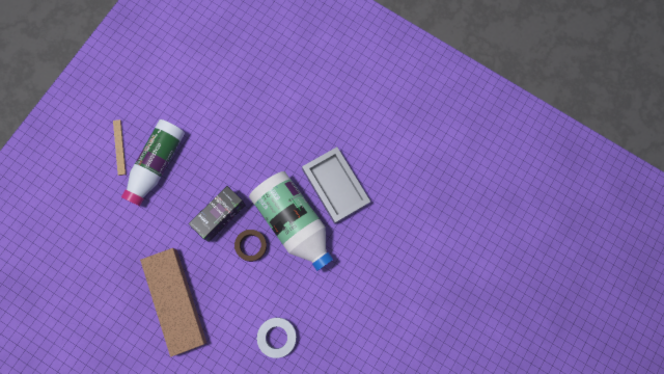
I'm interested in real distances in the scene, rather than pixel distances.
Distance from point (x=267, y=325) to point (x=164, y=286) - 15.9 centimeters
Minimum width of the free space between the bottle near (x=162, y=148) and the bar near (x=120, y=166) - 1.6 centimeters
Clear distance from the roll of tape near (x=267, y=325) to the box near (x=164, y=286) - 7.4 centimeters
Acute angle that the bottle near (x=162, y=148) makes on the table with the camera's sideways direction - 65 deg
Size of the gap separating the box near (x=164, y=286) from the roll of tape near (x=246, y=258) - 8.3 centimeters
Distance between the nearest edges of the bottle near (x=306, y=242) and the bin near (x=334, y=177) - 1.9 centimeters
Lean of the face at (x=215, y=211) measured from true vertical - 90 deg
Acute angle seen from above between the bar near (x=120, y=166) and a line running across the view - 81 deg
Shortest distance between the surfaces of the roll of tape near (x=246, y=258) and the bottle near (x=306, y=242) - 1.8 centimeters
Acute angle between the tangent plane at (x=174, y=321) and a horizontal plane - 0 deg
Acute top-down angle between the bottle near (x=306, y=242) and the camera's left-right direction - 54 deg
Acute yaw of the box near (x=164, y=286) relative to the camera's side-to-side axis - 69 deg
